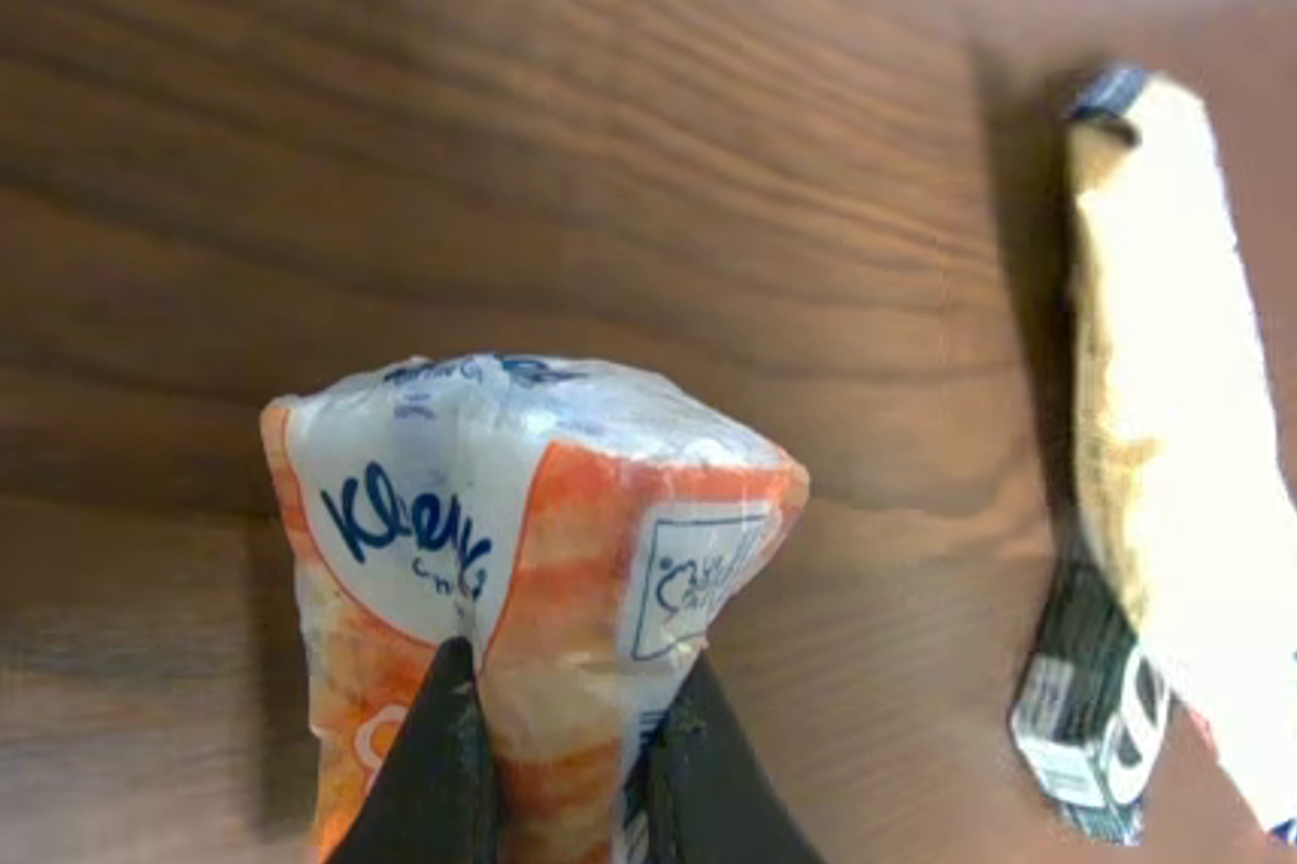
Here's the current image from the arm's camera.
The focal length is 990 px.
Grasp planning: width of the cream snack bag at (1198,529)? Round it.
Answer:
Just about 6 cm.
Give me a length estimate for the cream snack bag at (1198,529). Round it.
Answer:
I'd guess 21 cm.
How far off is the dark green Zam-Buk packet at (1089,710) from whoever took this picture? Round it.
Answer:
It's about 29 cm away.
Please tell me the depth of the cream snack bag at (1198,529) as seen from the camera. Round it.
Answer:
About 28 cm.
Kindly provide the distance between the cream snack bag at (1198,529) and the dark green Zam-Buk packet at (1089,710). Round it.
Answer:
approx 6 cm
